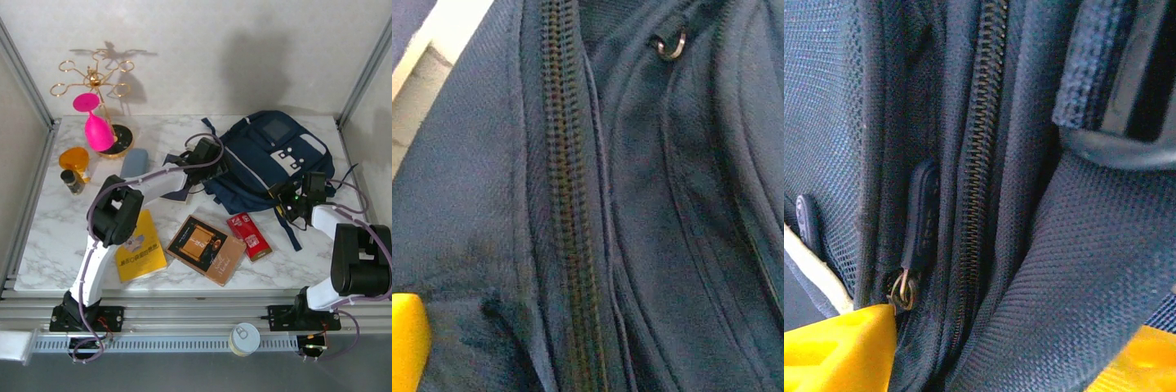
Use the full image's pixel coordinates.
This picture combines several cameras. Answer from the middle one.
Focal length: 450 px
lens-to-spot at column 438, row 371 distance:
98 millimetres
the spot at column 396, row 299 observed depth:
90 millimetres
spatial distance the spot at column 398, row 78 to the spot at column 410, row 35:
10 millimetres
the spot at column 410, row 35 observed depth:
102 millimetres
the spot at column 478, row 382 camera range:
99 millimetres
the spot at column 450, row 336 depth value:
99 millimetres
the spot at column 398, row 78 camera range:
103 millimetres
